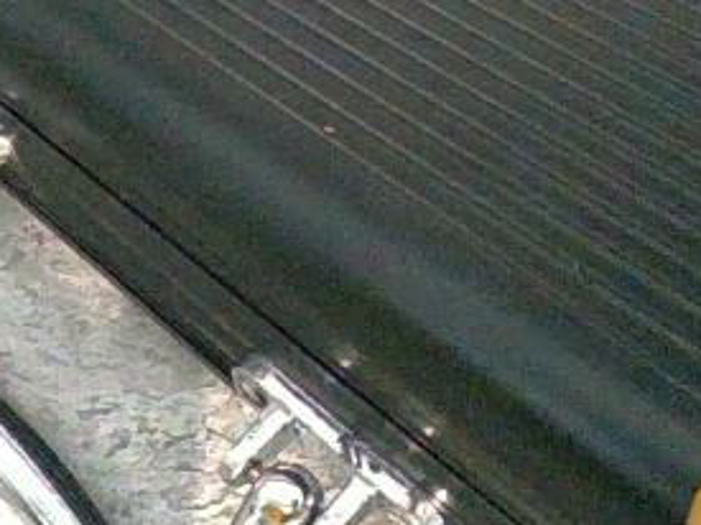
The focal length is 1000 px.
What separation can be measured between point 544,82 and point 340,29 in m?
0.029

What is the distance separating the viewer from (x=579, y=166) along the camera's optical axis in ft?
0.422

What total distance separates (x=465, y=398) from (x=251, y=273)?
33mm

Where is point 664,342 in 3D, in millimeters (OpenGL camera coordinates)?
(34, -8, -117)

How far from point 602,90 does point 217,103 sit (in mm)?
51

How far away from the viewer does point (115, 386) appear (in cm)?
17.9

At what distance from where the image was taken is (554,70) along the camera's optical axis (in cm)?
13.8

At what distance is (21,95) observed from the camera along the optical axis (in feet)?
0.491

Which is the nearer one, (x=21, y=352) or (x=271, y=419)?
(x=271, y=419)

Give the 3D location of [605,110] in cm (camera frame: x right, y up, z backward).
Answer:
(3.2, 2.0, -13.4)

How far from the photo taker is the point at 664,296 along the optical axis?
119mm

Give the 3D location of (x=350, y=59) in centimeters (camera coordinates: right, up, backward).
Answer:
(0.0, 2.8, -13.7)

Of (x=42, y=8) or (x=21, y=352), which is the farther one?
(x=21, y=352)

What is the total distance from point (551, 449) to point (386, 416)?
0.024 meters

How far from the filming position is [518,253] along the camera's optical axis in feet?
0.400

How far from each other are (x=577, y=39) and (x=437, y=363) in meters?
0.053

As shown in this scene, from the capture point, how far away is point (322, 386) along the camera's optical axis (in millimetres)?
139

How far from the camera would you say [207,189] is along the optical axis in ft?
0.431

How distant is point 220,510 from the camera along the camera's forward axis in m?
0.168

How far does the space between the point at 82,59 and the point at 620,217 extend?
7.6cm

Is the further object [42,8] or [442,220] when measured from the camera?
[42,8]

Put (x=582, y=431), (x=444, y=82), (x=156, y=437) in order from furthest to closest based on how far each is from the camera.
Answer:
(x=156, y=437), (x=444, y=82), (x=582, y=431)

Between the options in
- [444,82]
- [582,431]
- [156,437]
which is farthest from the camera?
[156,437]
